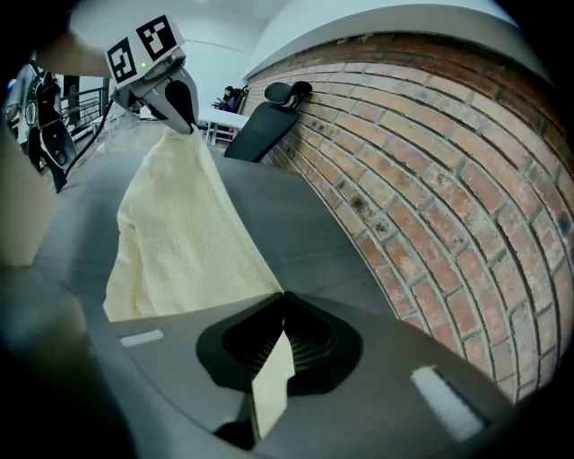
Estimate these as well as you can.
Please tell me the depth of the spot at (x=352, y=229) as seen from the camera. Answer in inches. Roughly is fine. Number only.
15

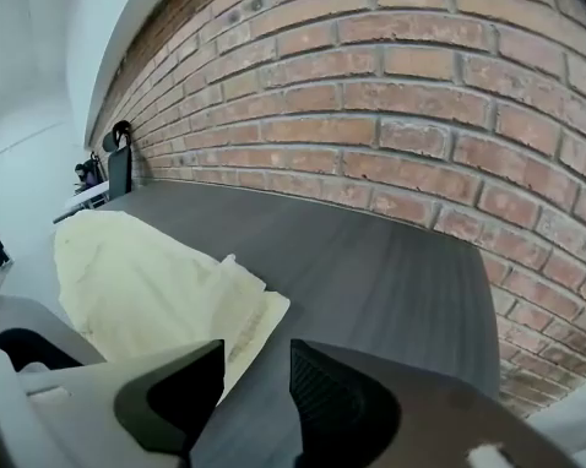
Please tell me the depth of the spot at (x=167, y=164) as seen from the camera. Answer in inches. Roughly is fine. Number only.
28

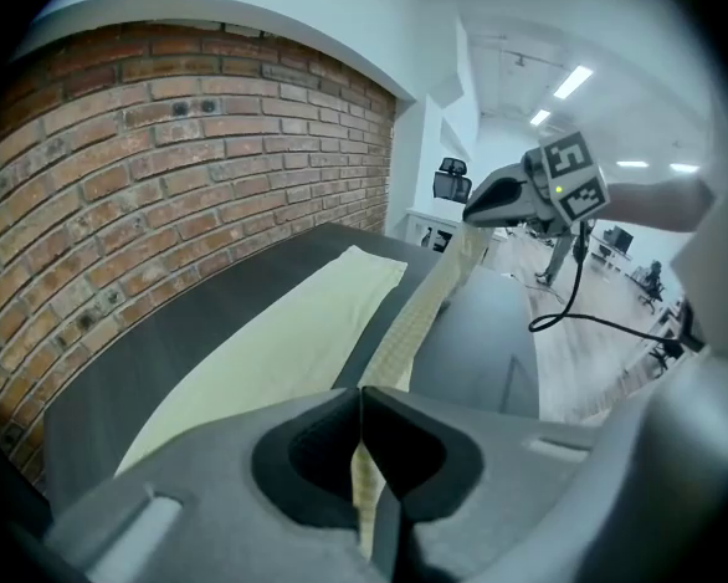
Please tell me the depth of the spot at (x=342, y=259) as seen from the camera. Answer in inches. Roughly is fine. Number only.
21

